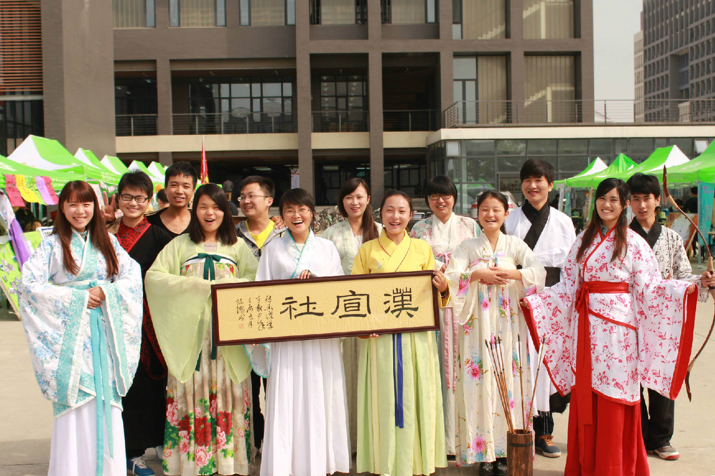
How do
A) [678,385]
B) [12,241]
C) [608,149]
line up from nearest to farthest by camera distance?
[678,385], [12,241], [608,149]

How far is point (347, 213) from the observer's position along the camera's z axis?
13.1 ft

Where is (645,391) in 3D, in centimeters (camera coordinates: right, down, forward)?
(197, 105, 469)

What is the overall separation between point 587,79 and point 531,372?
2471 cm

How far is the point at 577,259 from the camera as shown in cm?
357

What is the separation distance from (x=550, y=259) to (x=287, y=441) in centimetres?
187

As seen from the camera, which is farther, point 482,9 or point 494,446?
point 482,9

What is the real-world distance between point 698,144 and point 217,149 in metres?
17.8

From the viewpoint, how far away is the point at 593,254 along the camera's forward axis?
11.4ft

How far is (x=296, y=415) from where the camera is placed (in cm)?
350

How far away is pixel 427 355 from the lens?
3522 mm

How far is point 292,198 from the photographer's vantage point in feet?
11.8

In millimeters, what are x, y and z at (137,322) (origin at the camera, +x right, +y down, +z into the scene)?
(-1090, 419, 3538)

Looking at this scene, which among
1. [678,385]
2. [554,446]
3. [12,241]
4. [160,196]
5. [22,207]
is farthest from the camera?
[160,196]

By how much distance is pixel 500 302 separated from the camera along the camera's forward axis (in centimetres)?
362

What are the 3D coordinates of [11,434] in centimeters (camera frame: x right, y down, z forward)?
(-220, 125, 454)

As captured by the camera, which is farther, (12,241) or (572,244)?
(12,241)

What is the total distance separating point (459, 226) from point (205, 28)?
84.8ft

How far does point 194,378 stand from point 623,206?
231 cm

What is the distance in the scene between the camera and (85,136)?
20.5 m

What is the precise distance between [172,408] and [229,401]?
289 millimetres

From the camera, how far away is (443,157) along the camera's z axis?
973 inches

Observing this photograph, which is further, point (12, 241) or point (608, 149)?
point (608, 149)
